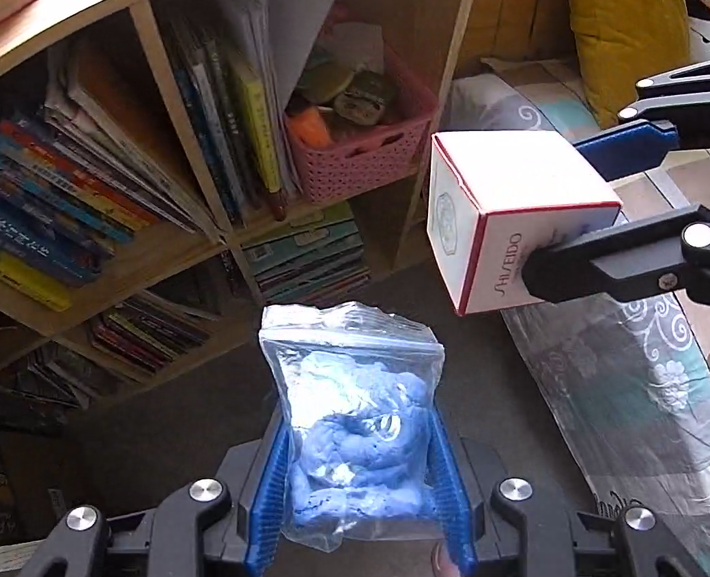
Say whether the wooden bookcase at (173, 104) sits closer to the lens than the pink basket at (360, 152) does. Write 1 for yes and 0 for no.
Answer: 1
Say whether point (615, 77) sits closer to the lens than point (361, 556) does. Write 1 for yes and 0 for no.
Answer: 1
Say whether point (546, 547) sits closer to the lens than point (483, 351) does. Write 1 for yes and 0 for no.
Answer: 1
